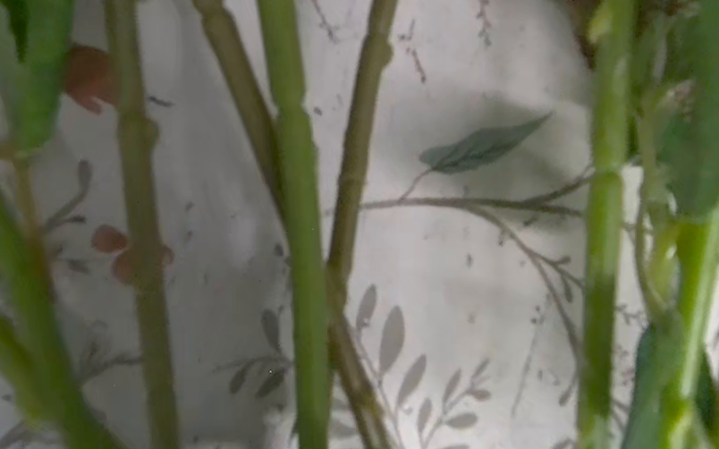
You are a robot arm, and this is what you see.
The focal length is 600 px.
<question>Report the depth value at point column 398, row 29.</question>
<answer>Approximately 109 mm.</answer>
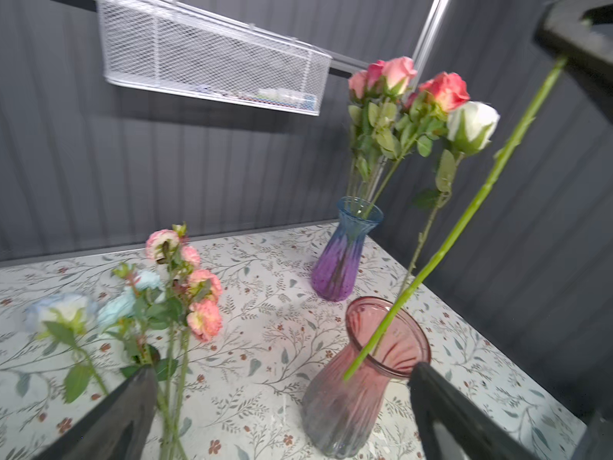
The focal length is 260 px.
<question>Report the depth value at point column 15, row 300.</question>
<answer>Approximately 410 mm.</answer>
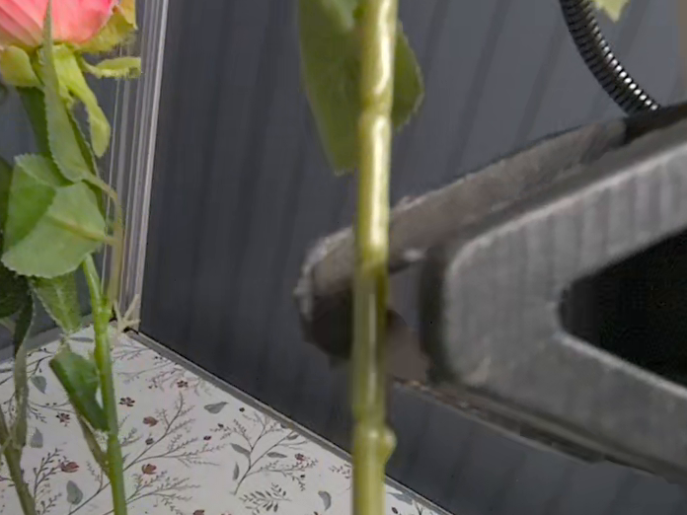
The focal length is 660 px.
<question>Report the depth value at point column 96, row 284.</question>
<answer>Approximately 243 mm.</answer>
